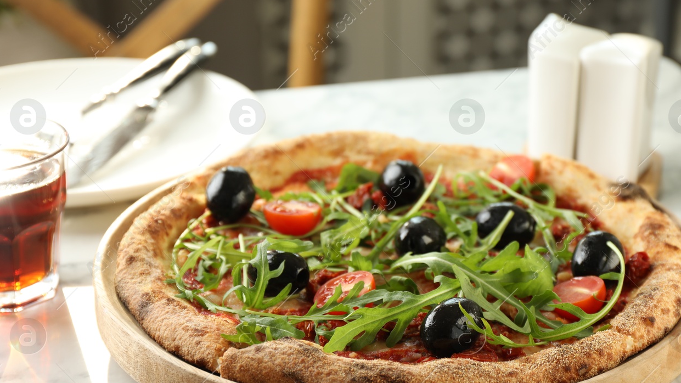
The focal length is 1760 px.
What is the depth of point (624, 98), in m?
1.055
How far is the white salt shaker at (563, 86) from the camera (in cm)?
107.0
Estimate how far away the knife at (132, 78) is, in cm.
118.2
